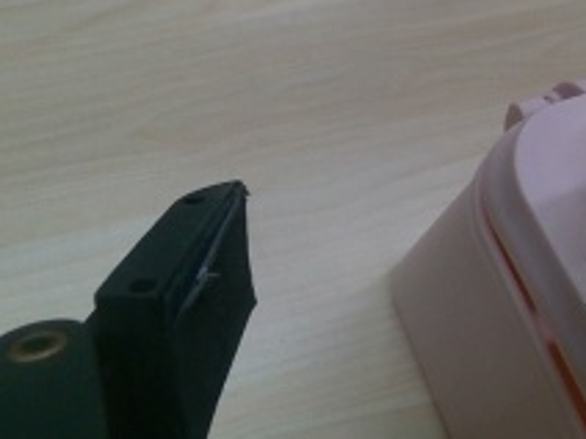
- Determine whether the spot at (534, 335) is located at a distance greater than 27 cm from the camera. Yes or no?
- No
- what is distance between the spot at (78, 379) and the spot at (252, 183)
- Roughly 23.4 cm
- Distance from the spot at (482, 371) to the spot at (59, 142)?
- Roughly 21.5 cm
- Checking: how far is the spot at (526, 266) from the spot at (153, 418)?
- Roughly 12.1 cm
